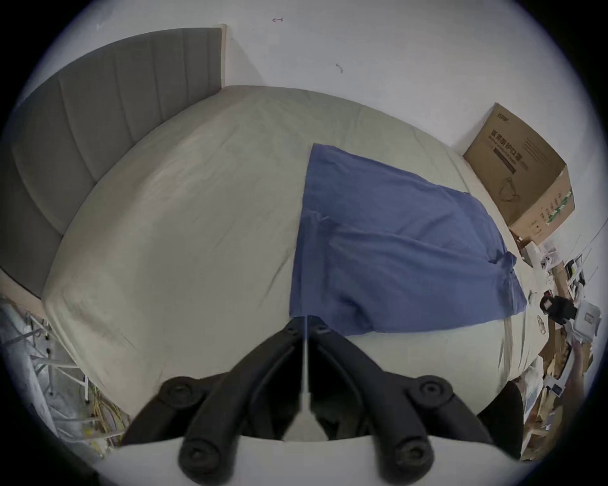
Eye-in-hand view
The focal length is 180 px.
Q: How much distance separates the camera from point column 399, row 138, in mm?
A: About 529 mm.
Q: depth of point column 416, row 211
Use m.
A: About 0.315 m.
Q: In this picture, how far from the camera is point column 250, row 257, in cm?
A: About 21.2 cm.
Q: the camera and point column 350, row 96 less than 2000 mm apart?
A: Yep.
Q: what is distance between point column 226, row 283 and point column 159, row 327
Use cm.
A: About 10.2 cm.
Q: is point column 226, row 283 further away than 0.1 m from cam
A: Yep.
